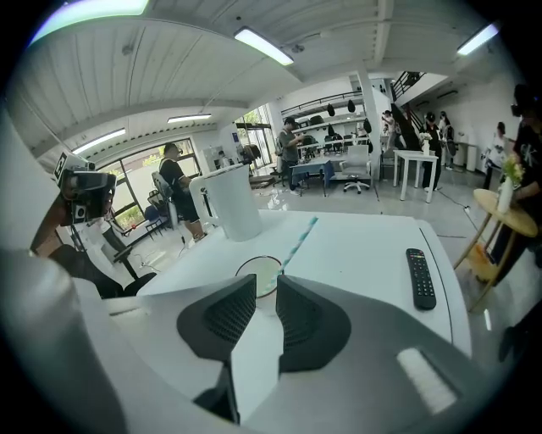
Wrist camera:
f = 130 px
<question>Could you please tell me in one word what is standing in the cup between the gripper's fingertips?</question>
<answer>Straw</answer>
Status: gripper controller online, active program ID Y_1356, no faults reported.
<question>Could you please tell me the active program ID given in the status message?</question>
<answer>The active program ID is Y_1356.</answer>
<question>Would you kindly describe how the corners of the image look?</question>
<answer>Dark, from heavy vignetting.</answer>
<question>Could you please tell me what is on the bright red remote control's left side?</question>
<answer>The remote is black, not red.</answer>
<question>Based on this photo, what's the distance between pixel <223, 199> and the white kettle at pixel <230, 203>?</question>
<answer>The distance of pixel <223, 199> from the white kettle at pixel <230, 203> is about 2.4 cm.</answer>
